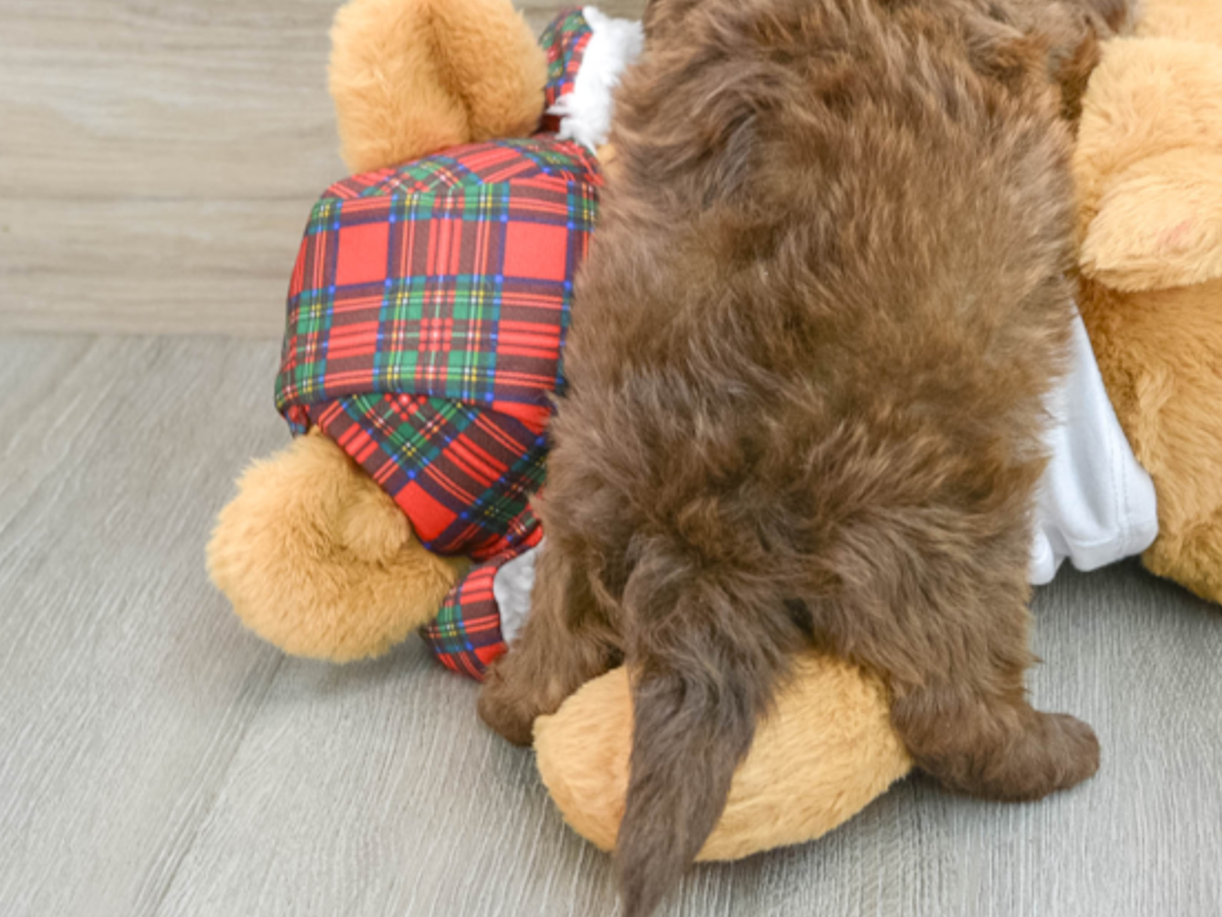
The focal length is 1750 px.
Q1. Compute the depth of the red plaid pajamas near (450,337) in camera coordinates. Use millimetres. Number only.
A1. 567

